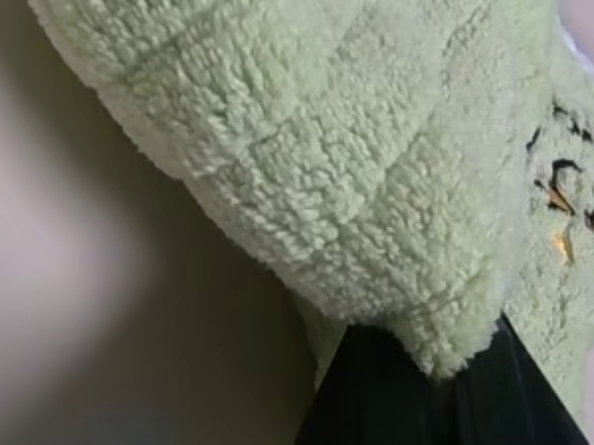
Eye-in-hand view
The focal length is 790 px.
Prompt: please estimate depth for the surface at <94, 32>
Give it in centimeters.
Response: 8.0 cm

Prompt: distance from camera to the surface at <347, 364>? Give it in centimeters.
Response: 9.4 cm

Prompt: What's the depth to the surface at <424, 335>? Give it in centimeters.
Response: 9.3 cm

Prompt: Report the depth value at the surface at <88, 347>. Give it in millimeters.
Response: 114 mm

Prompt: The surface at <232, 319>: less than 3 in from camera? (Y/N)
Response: N

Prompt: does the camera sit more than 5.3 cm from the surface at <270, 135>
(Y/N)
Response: Y

